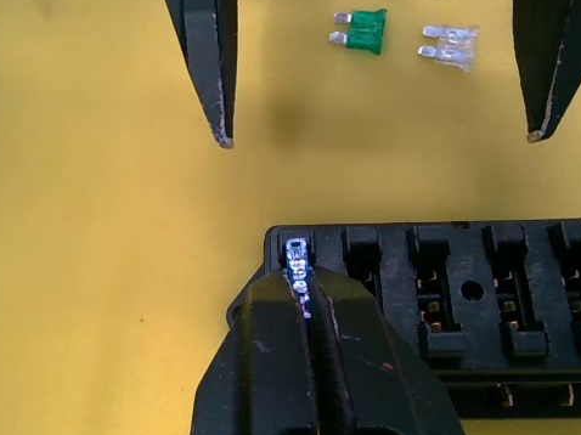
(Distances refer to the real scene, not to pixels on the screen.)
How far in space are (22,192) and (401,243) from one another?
0.112m

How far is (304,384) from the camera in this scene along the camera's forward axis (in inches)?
2.45

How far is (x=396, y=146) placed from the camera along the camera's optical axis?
0.159 metres

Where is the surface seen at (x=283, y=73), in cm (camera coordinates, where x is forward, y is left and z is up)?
(16.8, 0.2, 5.0)

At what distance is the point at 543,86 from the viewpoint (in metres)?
0.120

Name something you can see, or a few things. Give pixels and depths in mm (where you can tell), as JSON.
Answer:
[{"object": "clear fuse", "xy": [449, 45]}, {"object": "green fuse", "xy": [361, 30], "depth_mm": 176}]

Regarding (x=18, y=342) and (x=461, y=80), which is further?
(x=461, y=80)

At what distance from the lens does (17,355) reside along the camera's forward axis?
11.9 centimetres

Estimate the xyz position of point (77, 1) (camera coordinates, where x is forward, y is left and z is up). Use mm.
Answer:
(176, 80, 81)

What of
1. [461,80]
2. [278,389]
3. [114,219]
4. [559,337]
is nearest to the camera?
[278,389]

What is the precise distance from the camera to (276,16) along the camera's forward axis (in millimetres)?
180

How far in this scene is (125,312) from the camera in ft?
0.415

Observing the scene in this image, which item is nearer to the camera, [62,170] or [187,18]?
[187,18]

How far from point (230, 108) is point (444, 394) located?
0.083 metres

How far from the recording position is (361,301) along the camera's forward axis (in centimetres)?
8.1

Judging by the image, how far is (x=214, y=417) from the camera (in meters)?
0.060

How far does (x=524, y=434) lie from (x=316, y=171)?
0.092 metres
